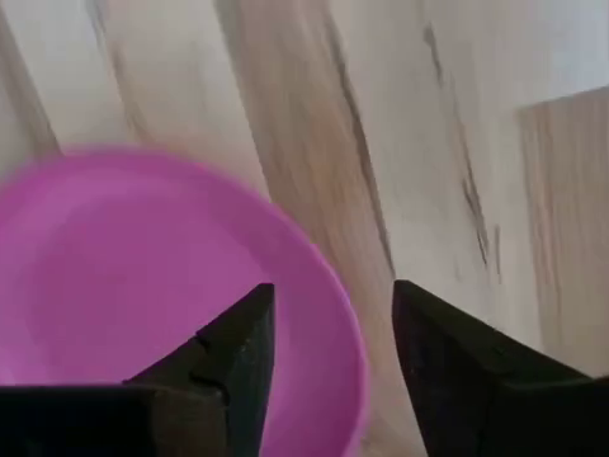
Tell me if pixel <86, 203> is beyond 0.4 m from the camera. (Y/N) N
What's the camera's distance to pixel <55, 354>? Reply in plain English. About 0.213 m from the camera.
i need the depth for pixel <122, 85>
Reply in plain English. Estimated at 0.174 m.
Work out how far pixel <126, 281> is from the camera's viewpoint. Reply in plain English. Pixel <126, 281> sits about 0.201 m away.
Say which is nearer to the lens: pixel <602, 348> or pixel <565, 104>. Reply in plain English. Looks like pixel <565, 104>.
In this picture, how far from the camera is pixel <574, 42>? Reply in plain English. Depth: 0.142 m.
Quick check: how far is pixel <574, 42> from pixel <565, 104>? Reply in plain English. Approximately 0.021 m.
